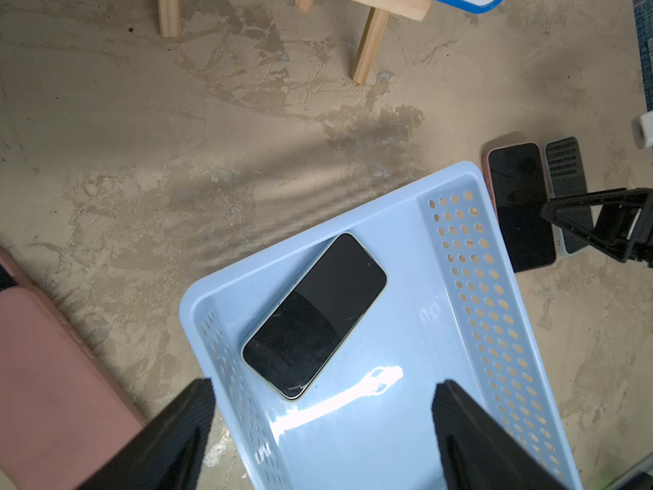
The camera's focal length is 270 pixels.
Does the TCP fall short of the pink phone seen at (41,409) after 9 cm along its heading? no
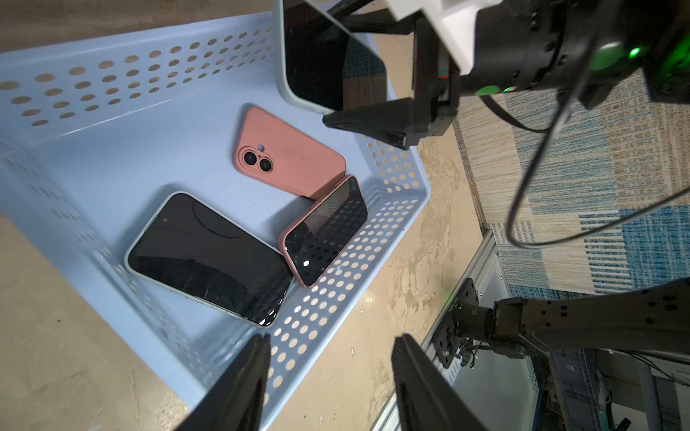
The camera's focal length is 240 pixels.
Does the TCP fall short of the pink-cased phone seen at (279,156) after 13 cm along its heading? yes
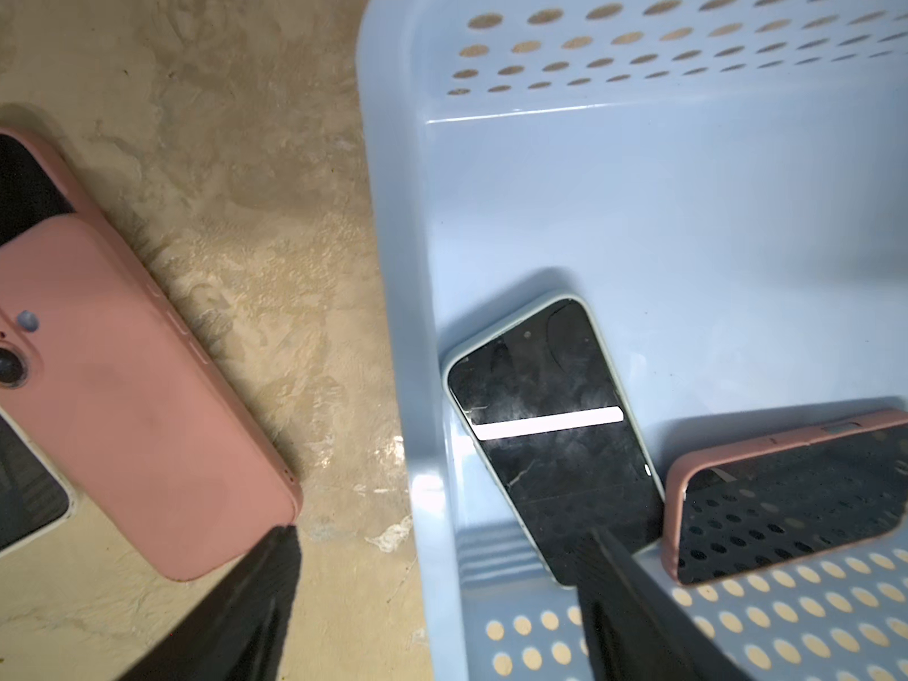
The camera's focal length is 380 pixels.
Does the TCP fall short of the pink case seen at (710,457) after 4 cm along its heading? yes
